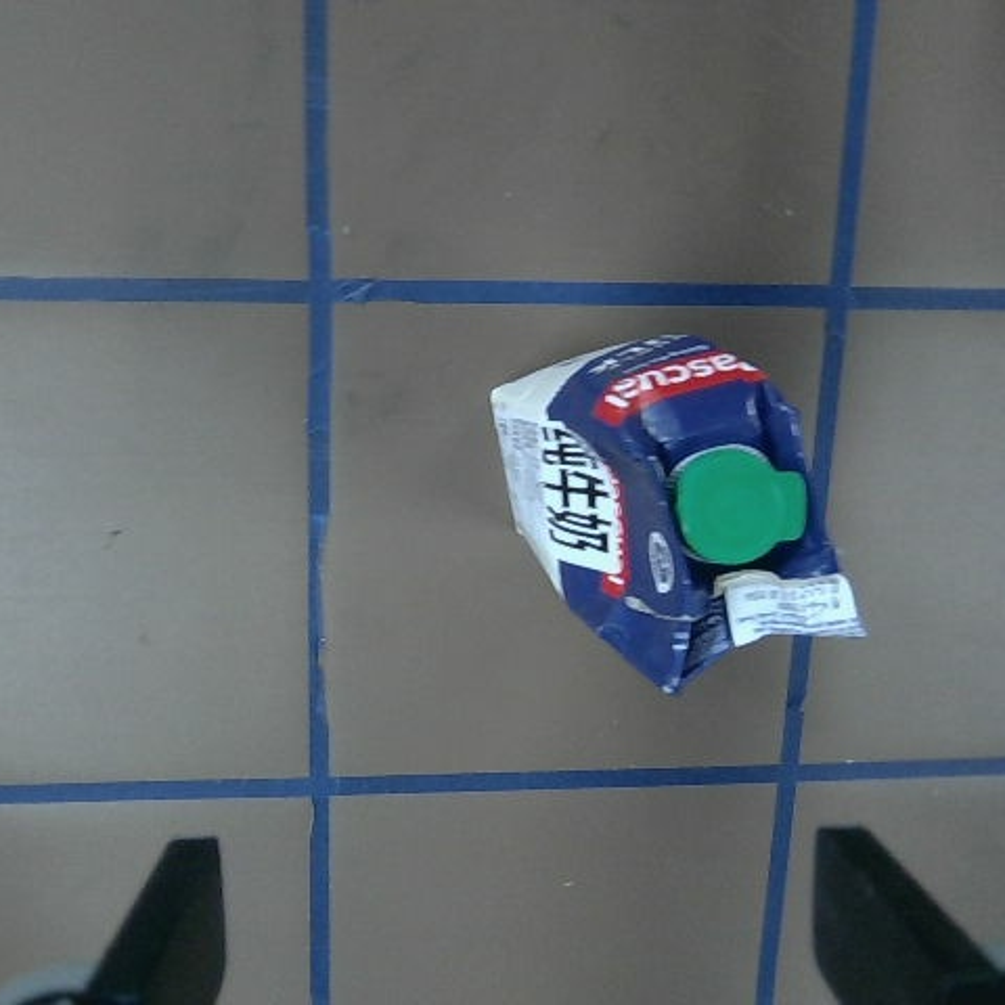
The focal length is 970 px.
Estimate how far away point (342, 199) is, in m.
0.42
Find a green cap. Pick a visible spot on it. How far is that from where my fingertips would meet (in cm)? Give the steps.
Where the fingertips would meet: pixel (512, 855), depth ≈ 16.0 cm
Green cap: pixel (740, 507), depth ≈ 26.1 cm
Forward = object depth - fingertip depth = 26.1 - 16.0 = 10.1 cm
Right of the fingertips ≈ 6.9 cm
Down from the fingertips ≈ -5.7 cm
Distance = √(forward² + right² + down²) = √(10.1² + 6.9² + (-5.7)²) = 13.5 cm
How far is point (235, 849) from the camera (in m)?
0.48
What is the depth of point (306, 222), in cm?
41.6
